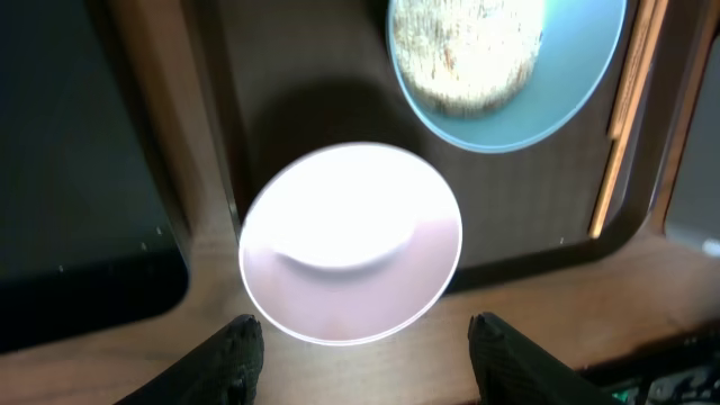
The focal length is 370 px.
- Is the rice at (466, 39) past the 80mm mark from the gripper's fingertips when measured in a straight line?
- yes
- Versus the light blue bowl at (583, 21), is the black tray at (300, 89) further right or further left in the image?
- left
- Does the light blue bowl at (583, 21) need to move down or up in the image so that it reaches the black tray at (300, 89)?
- down
